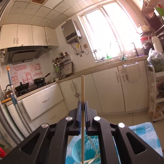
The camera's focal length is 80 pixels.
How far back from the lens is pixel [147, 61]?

25.6 in

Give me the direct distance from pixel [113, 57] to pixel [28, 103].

64.8 in

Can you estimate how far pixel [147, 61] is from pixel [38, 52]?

75.8 in

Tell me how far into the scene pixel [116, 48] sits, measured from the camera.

52.2 in

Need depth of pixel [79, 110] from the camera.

3.6 in

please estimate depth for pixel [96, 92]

43.6 in

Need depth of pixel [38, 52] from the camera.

55.4 in

